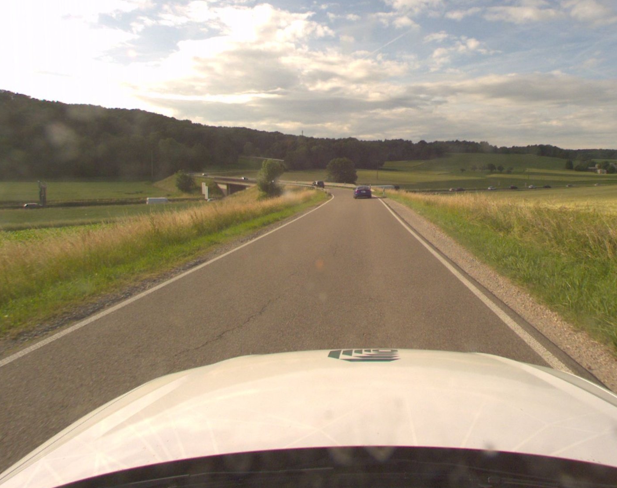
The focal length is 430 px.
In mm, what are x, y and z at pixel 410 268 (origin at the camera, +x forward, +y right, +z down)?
(7988, 1946, 448)

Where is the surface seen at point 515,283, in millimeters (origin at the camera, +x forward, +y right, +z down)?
(6469, 3254, 608)

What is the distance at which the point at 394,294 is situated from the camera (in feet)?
20.1

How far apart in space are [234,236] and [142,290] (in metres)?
6.66

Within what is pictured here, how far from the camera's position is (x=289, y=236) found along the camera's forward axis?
1387 cm

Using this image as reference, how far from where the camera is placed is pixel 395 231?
14.5 meters

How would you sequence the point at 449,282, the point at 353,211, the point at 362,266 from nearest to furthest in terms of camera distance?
1. the point at 449,282
2. the point at 362,266
3. the point at 353,211

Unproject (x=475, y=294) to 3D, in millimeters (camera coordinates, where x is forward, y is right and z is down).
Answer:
(5921, 2373, 697)

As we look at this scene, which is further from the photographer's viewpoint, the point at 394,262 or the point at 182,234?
the point at 182,234

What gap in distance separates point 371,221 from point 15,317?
563 inches

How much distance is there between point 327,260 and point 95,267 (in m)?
4.76

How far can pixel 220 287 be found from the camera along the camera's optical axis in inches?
277

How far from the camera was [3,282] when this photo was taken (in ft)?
23.3

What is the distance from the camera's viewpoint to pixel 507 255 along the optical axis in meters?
8.22

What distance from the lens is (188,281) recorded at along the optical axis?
7666mm

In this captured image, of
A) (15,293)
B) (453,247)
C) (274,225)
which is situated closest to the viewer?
(15,293)

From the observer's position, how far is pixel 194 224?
1494 cm

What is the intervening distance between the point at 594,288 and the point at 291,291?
13.6 feet

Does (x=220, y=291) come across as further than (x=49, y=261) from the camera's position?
No

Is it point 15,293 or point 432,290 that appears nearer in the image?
point 432,290

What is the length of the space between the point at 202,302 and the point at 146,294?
1.15 meters

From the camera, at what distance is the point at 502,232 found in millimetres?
13584

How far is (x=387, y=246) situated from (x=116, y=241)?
6554mm
